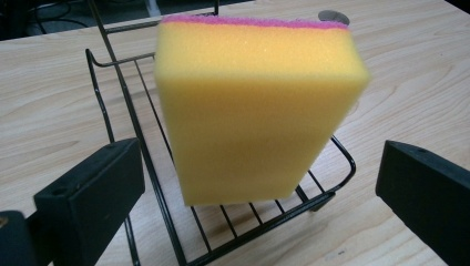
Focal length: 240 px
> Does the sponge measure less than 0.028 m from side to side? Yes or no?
No
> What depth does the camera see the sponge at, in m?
0.083 m
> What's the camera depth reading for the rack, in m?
0.220 m
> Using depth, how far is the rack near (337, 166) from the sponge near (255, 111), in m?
0.167 m
